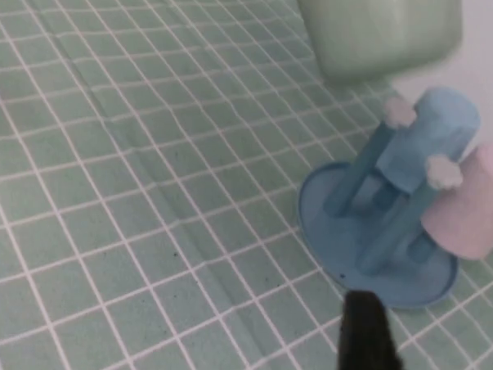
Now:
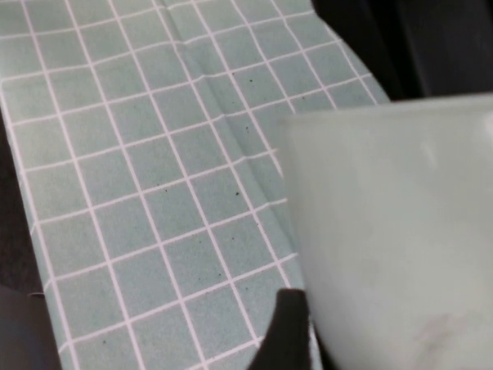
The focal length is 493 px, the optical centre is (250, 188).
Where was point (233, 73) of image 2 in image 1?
[160, 147]
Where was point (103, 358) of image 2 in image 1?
out of view
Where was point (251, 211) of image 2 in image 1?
[190, 270]
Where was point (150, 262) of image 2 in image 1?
[94, 323]
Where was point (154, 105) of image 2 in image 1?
[86, 173]
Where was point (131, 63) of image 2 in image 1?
[60, 135]
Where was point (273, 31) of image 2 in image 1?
[192, 114]
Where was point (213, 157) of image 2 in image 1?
[149, 221]
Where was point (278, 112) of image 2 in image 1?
[204, 182]
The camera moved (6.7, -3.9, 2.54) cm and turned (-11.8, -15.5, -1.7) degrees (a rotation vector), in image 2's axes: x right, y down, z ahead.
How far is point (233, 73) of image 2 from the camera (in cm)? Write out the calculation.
Same point in image 1: (160, 147)
Lens distortion: small
Corrected for the turn = (160, 147) rotated by (11.8, 15.5, 1.7) degrees = (297, 41)
Parallax in x = 297 - 233 = 64 px
Pixels from centre = 297 - 250 = 47 px
Depth = (focal length · move right - pixels from centre · move ahead) / parallax = (493 · 6.7 - 47 · 2.54) / 64 = (3303.1 - 119.38) / 64 = 3183.72 / 64 = 49.7 cm
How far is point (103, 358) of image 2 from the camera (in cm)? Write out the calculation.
Same point in image 1: out of view, so can't triangulate
Depth by eye ≈ 35.8 cm
